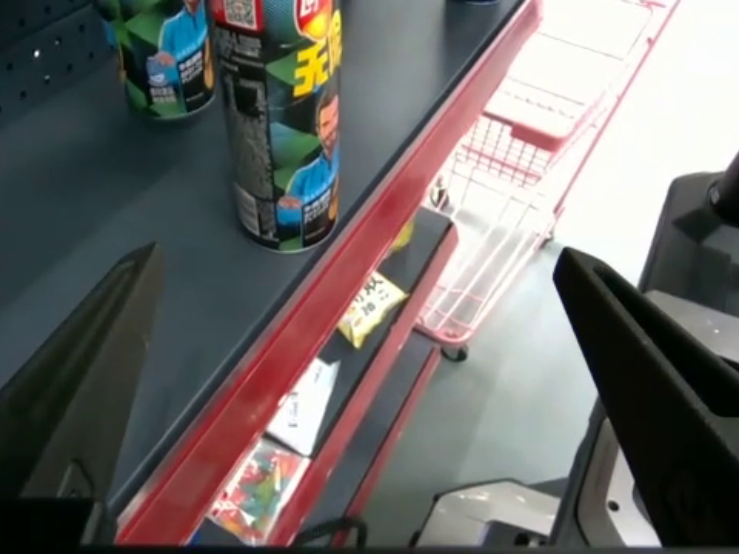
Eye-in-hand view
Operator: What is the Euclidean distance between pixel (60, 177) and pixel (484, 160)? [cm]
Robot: 72.4 centimetres
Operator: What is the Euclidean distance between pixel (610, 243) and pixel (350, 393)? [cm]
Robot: 128.6 centimetres
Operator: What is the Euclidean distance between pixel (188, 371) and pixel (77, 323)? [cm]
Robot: 18.9 centimetres
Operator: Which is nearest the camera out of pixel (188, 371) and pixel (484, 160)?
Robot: Pixel (188, 371)
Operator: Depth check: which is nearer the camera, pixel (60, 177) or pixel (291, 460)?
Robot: Pixel (60, 177)
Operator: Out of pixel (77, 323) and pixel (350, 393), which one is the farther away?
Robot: Pixel (350, 393)
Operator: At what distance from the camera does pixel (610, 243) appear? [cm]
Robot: 169.7 centimetres
